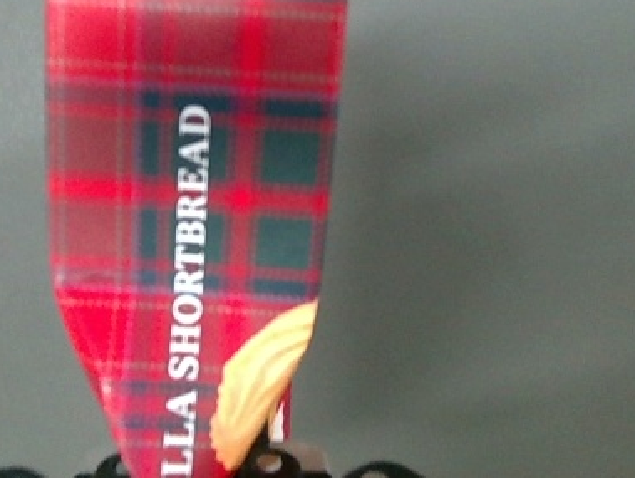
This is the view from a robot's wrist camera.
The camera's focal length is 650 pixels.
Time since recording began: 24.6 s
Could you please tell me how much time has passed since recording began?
24.6 seconds
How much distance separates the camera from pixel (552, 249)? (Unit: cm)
37.2 centimeters
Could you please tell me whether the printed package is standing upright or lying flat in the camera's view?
It appears upright in the view, with its long side running up and down.
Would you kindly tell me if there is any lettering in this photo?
Yes, there is lettering in the photo.
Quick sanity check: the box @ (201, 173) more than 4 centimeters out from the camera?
yes
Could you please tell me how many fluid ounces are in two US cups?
There are 16 US fluid ounces in two US cups.
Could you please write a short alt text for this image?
A red tartan shortbread package seen close up against a plain grey background.
